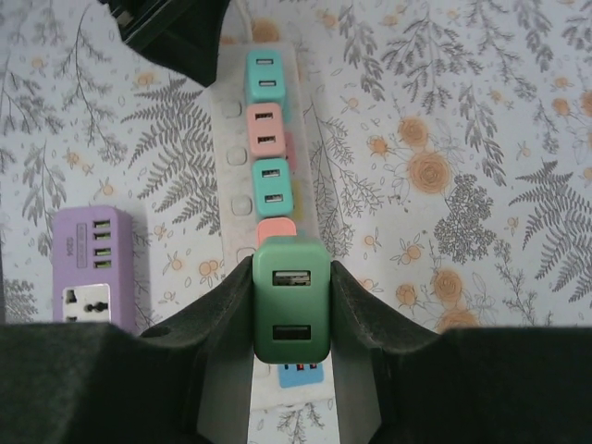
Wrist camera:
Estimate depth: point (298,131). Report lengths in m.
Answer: 0.307 meters
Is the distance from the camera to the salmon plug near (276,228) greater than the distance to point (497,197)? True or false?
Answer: false
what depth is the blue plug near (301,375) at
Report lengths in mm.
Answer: 274 millimeters
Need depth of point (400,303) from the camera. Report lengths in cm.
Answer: 32.1 centimeters
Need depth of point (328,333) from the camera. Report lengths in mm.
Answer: 119 millimeters
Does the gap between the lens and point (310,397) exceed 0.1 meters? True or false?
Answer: true
